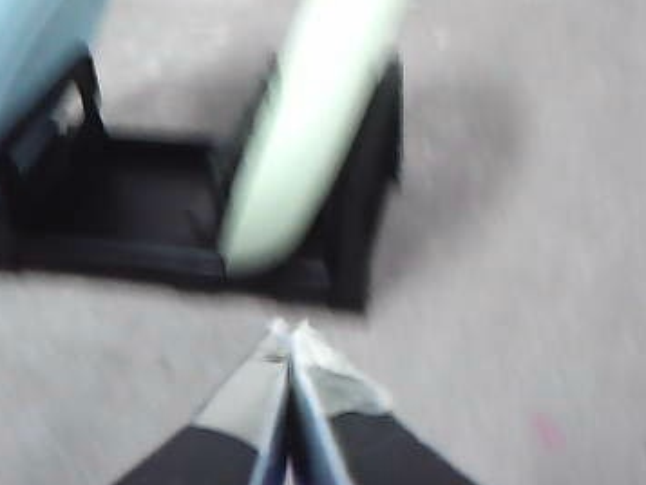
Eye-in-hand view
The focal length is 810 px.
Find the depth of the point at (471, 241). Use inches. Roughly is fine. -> about 16 inches
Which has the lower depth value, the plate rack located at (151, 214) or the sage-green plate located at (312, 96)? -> the sage-green plate
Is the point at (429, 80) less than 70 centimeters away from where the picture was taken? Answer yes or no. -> yes
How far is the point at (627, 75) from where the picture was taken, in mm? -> about 527 millimeters
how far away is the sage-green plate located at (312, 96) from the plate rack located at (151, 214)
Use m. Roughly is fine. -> about 0.19 meters
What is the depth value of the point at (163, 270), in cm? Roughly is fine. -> about 39 centimeters
